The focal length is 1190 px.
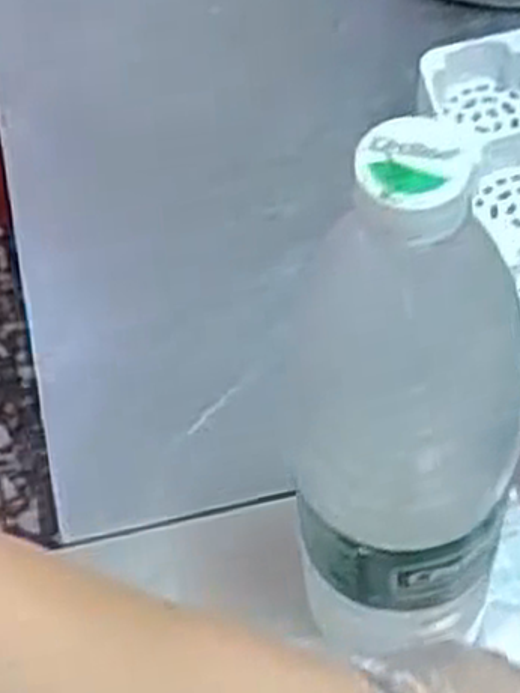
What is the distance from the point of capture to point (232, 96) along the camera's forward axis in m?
0.832

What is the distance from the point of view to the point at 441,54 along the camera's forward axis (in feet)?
2.290

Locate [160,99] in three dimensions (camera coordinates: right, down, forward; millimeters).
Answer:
(-65, -162, 832)

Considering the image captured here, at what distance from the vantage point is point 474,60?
0.698m

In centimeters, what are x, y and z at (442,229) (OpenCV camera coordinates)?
(5.0, -3.2, 32.8)

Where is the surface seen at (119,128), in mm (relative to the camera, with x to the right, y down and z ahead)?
(-91, -142, 828)

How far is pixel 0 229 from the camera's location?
172.4 centimetres

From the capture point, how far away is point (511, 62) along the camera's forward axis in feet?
2.265

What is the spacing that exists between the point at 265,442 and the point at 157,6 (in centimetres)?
35.0

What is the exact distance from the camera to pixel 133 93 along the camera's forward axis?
0.834 m

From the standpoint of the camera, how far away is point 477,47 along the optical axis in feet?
2.274

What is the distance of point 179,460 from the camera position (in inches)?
25.68

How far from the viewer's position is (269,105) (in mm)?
811
